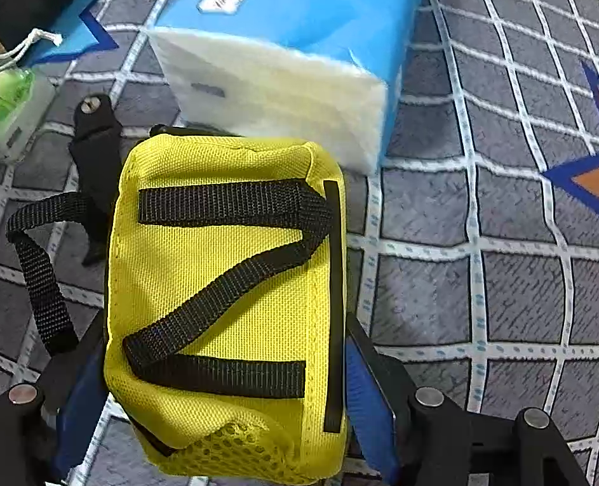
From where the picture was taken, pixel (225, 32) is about 0.11 m away.
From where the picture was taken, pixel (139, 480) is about 0.11 m away.
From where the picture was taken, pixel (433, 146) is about 0.16 m away.
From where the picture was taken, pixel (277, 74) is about 0.12 m away.
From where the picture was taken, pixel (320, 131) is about 0.14 m away.
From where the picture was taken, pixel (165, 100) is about 0.17 m away.
